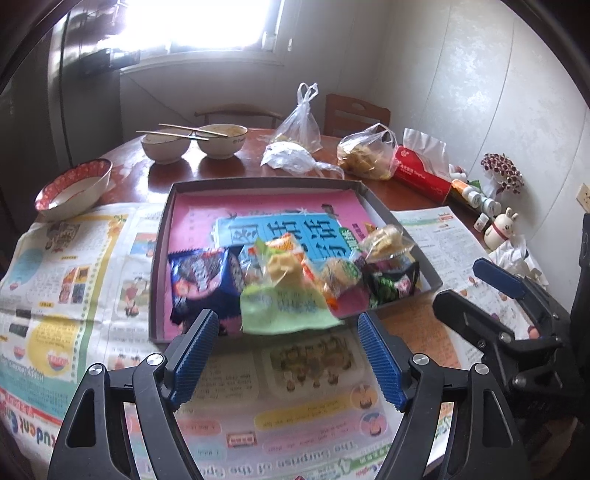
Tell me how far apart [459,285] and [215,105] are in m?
1.32

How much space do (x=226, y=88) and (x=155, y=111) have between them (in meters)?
0.42

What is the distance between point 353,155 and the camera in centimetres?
45.7

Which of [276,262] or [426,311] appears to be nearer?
[276,262]

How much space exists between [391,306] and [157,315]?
210 mm

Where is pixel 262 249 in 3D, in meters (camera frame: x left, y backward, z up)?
(0.024, -0.198, 0.003)

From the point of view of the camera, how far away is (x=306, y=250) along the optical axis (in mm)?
267

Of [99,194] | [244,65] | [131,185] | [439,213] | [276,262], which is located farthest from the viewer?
[244,65]

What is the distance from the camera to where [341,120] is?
1072 millimetres

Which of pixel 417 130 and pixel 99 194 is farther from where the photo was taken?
pixel 417 130

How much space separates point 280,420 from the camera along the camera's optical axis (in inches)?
5.68

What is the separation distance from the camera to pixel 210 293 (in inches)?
5.85

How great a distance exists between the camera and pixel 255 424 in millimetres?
138

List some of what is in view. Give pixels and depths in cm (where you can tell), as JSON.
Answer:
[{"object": "red-rimmed bowl", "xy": [74, 188]}, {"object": "red tissue pack", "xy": [424, 174], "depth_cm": 47.5}, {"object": "newspaper", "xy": [295, 398], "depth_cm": 15.9}, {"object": "wooden table", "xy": [222, 169], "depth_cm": 41.1}]

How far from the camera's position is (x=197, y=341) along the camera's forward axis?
0.285ft

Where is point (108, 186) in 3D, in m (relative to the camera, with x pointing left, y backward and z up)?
(0.350, -0.320, 0.127)

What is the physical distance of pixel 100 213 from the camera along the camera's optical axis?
260mm

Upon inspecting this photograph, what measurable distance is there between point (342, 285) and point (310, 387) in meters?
0.10
